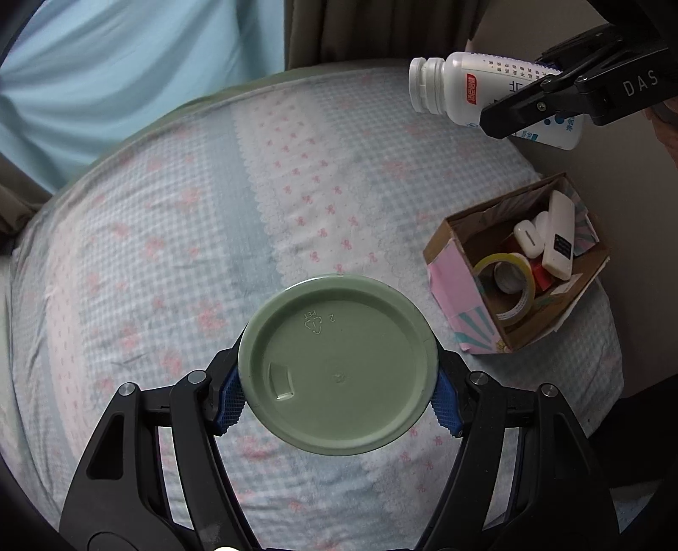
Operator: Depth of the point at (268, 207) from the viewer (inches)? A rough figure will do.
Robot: 15 inches.
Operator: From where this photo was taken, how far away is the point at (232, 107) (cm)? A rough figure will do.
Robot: That's 47 centimeters.
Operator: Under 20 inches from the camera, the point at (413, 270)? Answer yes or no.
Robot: Yes
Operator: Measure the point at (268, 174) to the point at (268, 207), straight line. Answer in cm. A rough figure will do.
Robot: Just about 7 centimeters.
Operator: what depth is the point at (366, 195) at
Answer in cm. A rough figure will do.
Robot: 39 centimeters or so.
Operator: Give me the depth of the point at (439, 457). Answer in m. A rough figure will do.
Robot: 0.25 meters.
